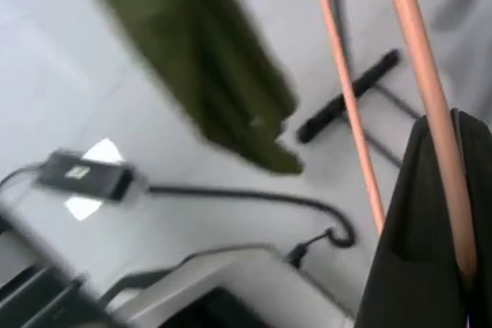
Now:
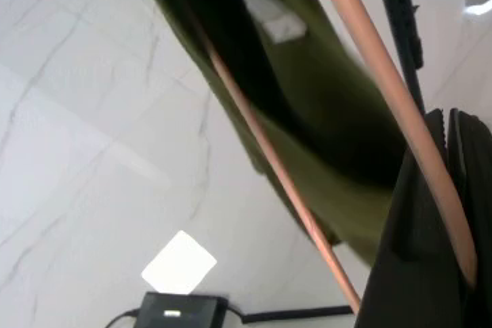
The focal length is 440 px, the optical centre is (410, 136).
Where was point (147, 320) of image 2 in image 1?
[49, 175]
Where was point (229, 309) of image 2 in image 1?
[135, 179]
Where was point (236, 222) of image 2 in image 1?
[155, 104]
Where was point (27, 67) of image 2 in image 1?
out of view
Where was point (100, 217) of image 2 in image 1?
[15, 77]
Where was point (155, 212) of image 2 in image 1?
[74, 82]
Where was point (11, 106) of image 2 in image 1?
out of view
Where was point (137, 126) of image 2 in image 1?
out of view
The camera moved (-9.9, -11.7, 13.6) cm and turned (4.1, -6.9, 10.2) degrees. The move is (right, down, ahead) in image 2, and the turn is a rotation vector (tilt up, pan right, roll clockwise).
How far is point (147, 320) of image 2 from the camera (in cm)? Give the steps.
Match in image 1: (49, 175)
Lens distortion: too large to triangulate
Estimated depth ≈ 104.7 cm
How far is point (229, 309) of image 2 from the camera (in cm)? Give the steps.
Match in image 1: (135, 179)
Lens distortion: small
With the camera's turn undone = (135, 179) rotated by (-4.1, 6.9, -10.2) degrees = (214, 248)
Shift in y = 248 - 309 = -61 px
Pixels from centre = 248 - 136 = 112 px
Depth = (focal length · move down - pixels from centre · move ahead) / shift = (440 · (-11.7) - 112 · 13.6) / (-61) = (-5148 - 1523.2) / (-61) = -6671.2 / (-61) = 109.4 cm
